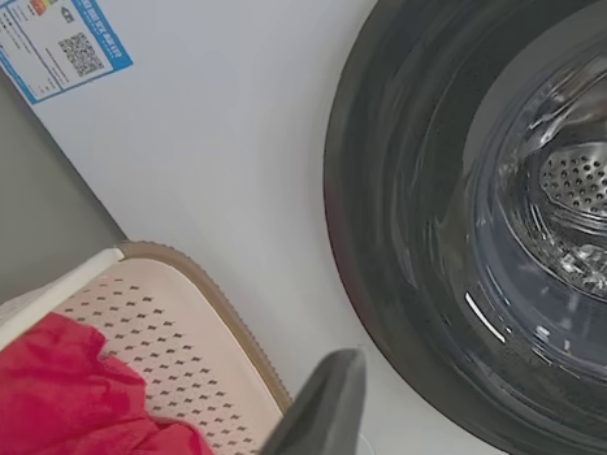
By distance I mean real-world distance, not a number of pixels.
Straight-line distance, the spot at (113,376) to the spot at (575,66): 431 millimeters.
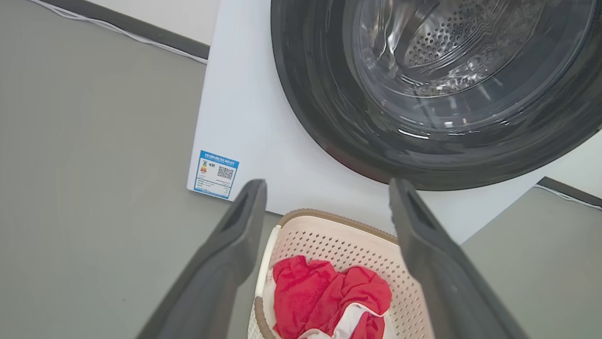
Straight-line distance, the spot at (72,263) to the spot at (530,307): 952 millimeters.
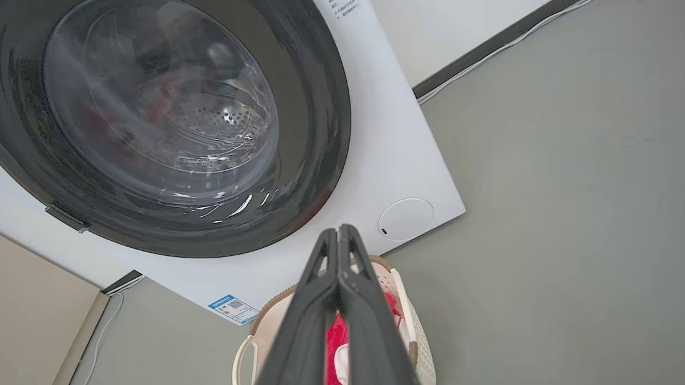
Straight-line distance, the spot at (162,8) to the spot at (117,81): 129 millimeters.
